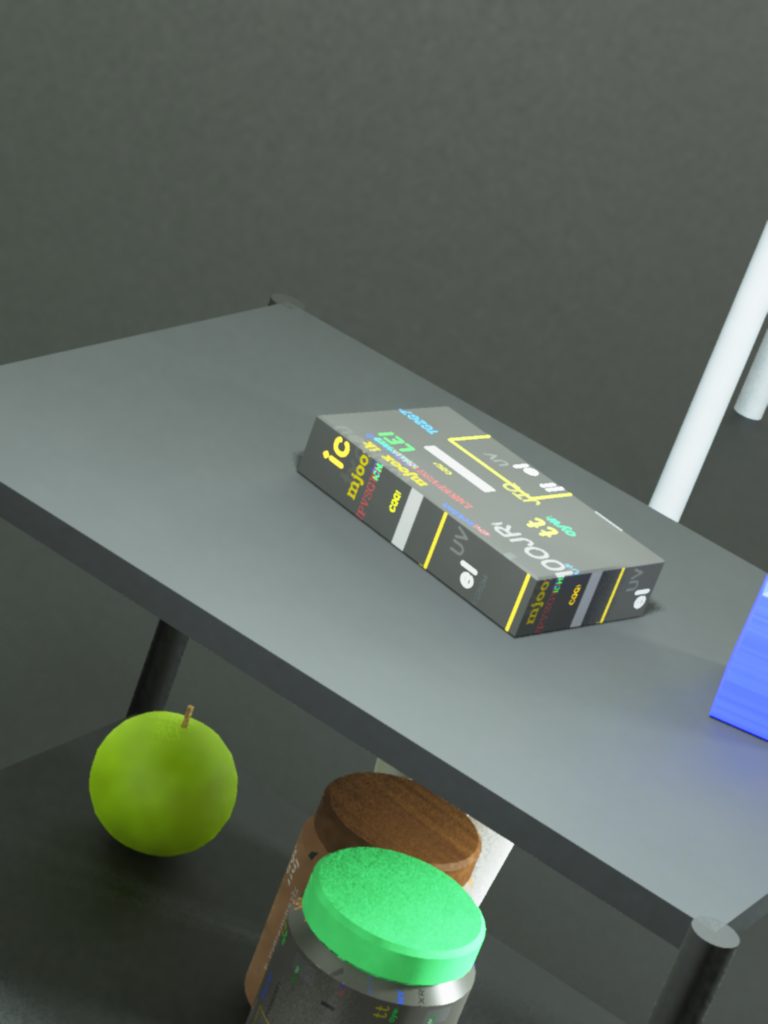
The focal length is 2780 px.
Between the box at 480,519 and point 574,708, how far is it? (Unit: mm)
88 millimetres
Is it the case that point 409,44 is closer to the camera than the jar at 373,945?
no
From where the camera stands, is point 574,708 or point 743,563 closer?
point 574,708
